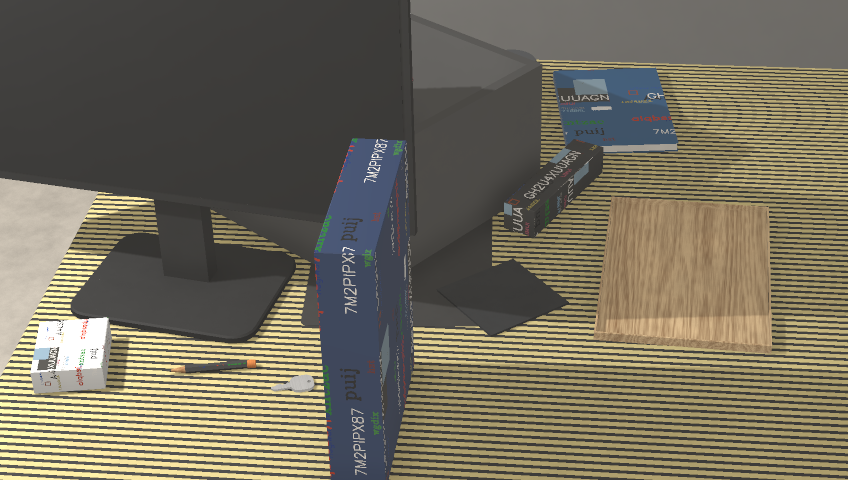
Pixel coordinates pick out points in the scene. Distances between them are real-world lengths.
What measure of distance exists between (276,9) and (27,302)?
6.020 feet

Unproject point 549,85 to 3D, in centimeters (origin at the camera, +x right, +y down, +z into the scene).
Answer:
(17.2, -21.1, 222.5)

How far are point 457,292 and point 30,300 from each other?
1.69 meters

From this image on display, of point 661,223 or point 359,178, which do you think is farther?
point 661,223

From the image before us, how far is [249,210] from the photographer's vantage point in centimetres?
174.8

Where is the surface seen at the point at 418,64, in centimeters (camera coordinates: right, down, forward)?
(-0.7, -22.0, 204.3)

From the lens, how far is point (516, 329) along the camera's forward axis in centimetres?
176.1

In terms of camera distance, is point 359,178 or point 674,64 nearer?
point 359,178

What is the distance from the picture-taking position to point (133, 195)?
5.846 feet

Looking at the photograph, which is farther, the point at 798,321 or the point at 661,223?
the point at 661,223

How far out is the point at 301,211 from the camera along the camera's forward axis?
1.73m

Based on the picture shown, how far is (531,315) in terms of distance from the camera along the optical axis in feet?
5.83

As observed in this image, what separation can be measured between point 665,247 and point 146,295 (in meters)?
0.59

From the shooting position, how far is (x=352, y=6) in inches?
62.03

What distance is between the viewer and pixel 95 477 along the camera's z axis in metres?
1.58

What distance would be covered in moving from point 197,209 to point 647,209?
1.783 ft

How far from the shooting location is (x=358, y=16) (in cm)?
158.0
